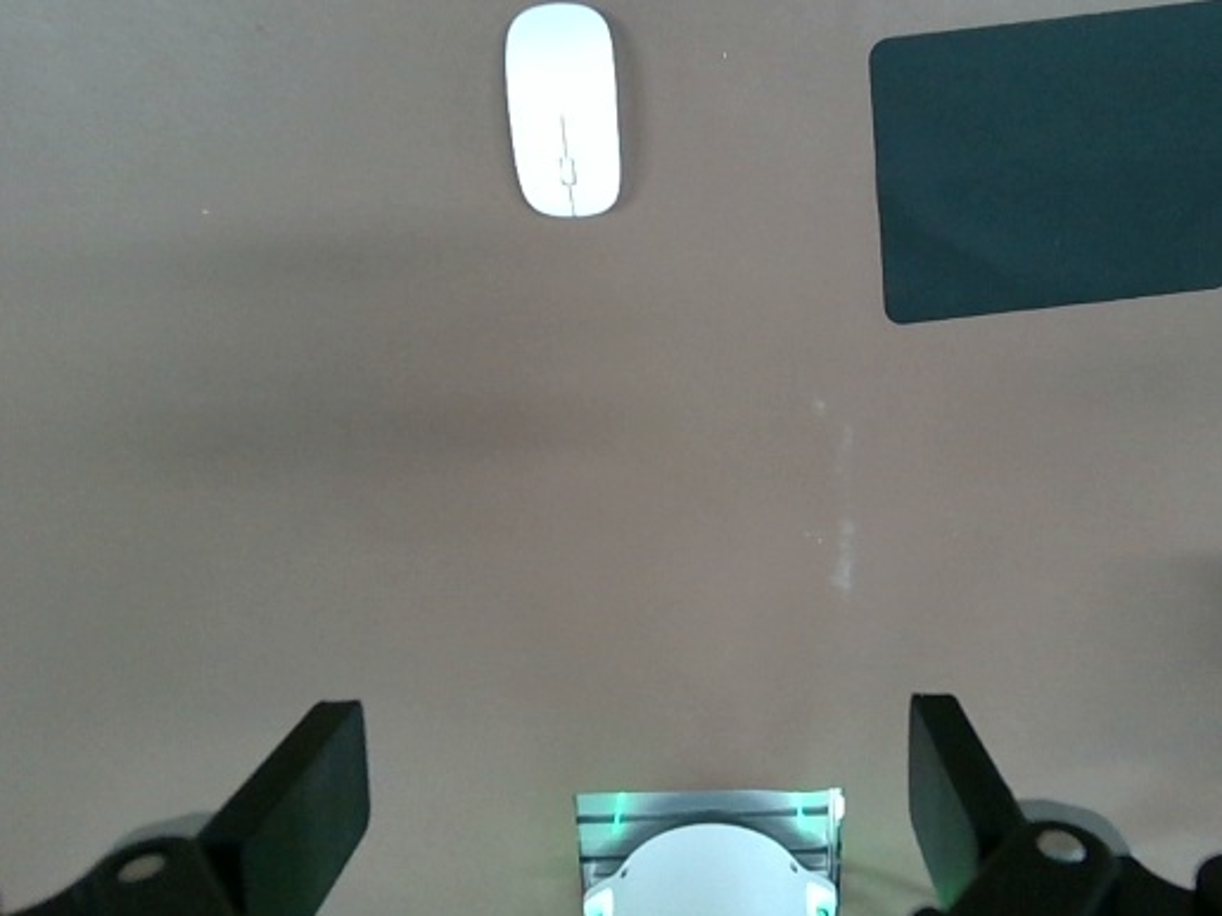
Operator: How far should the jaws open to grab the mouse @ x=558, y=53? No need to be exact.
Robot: About 6 cm, judging by the image.
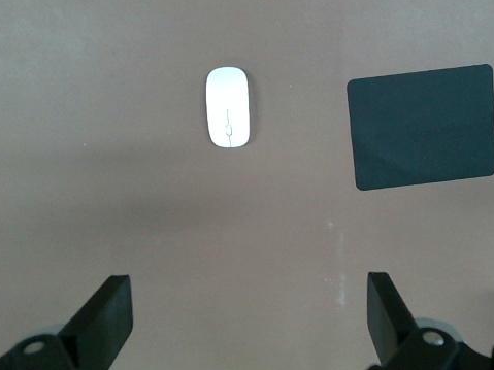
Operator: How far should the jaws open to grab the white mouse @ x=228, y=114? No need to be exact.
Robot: About 6 cm, judging by the image.
